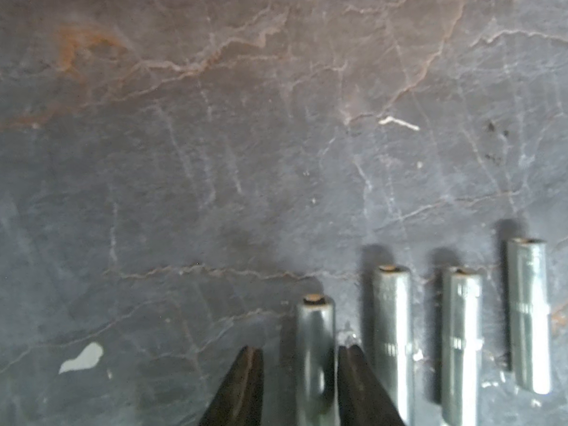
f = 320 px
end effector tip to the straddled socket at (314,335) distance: 0.9 cm
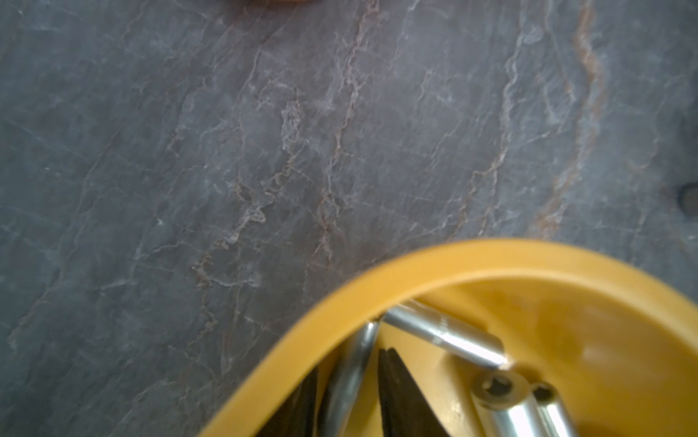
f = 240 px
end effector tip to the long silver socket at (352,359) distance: 0.3 cm
